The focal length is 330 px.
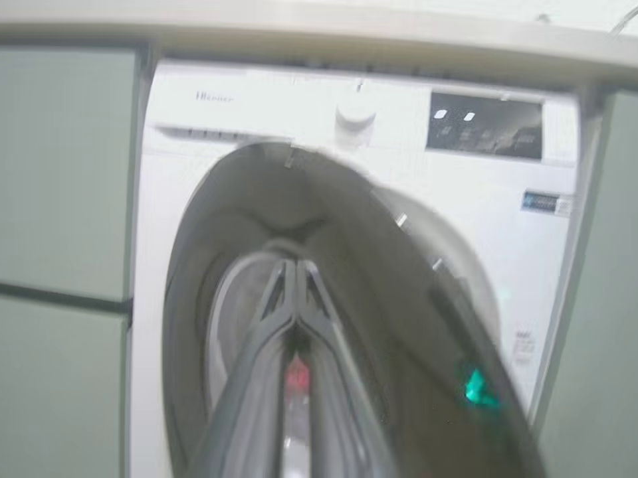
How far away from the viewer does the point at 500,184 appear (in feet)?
1.51

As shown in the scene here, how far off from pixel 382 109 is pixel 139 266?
437 millimetres

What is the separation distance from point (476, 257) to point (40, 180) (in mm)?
683

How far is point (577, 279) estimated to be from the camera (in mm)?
480

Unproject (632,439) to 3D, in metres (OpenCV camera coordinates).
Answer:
(0.513, 0.327, 0.505)

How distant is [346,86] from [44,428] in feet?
2.64

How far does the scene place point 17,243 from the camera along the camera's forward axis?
1.689 feet

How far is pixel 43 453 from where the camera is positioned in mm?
564

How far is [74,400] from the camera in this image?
21.60 inches

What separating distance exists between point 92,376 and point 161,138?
0.43m

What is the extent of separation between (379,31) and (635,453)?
769mm

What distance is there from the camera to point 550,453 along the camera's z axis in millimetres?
506

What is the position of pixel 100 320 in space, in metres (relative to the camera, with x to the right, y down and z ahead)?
(-0.375, 0.140, 0.530)

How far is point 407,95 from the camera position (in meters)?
0.45

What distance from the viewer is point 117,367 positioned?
0.54 metres

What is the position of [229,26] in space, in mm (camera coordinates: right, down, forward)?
(-118, -282, 430)

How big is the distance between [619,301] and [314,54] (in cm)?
57.4

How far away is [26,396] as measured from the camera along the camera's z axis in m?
0.55

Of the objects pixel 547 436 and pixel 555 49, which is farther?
pixel 547 436
